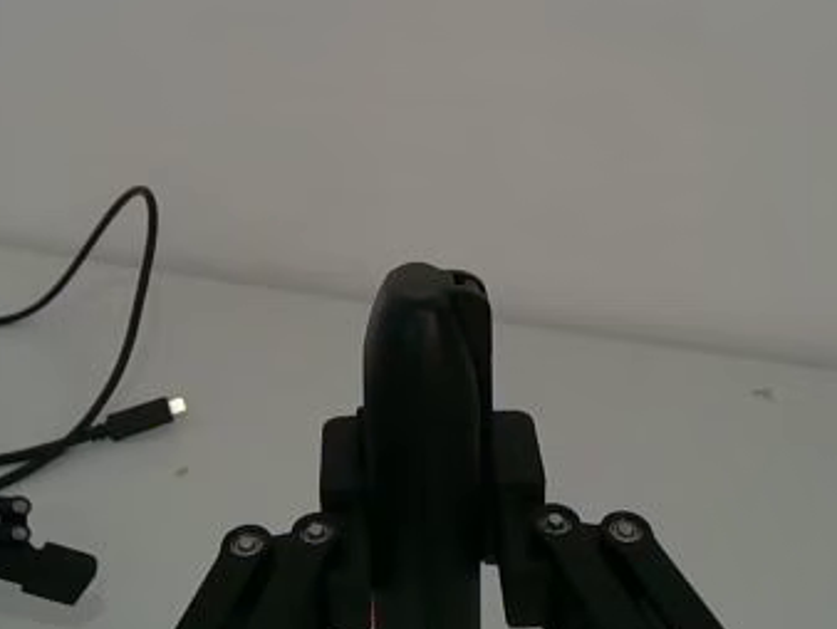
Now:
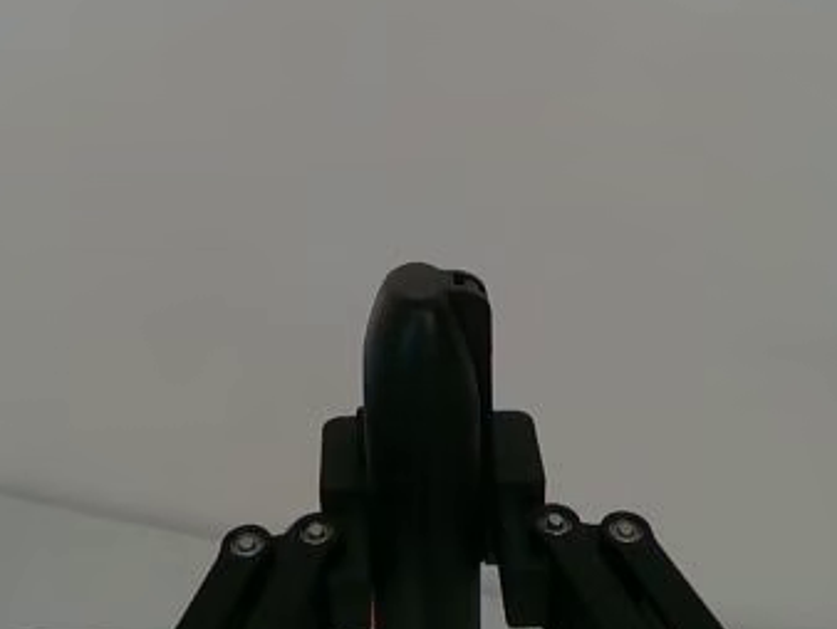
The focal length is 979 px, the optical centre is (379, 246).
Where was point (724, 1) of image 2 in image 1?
out of view
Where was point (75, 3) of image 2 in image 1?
out of view
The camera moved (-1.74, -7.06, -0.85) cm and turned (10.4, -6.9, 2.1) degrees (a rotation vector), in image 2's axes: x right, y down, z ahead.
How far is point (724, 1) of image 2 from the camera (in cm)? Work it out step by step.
Match in image 1: out of view, so can't triangulate
Depth ~ 40.6 cm
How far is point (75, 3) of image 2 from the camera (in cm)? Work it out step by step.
Match in image 1: out of view, so can't triangulate
Depth ~ 53.5 cm
